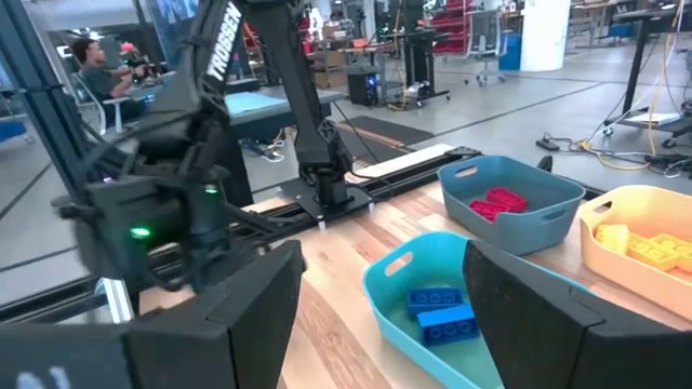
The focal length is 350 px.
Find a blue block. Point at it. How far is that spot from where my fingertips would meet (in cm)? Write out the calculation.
Where the fingertips would meet: at (384, 256), depth ≈ 10.9 cm
Blue block: at (448, 324), depth ≈ 36.9 cm
Forward = object depth - fingertip depth = 36.9 - 10.9 = 26.0 cm
Right of the fingertips ≈ 9.3 cm
Down from the fingertips ≈ 11.7 cm
Straight-line distance = sqrt(forward^2 + right^2 + down^2) = sqrt(26.0^2 + 9.3^2 + 11.7^2) = 30.0 cm
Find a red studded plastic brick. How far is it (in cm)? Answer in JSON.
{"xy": [498, 195], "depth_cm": 62.0}
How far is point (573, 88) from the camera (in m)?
4.442
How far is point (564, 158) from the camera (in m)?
2.749
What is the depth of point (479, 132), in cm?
347.7
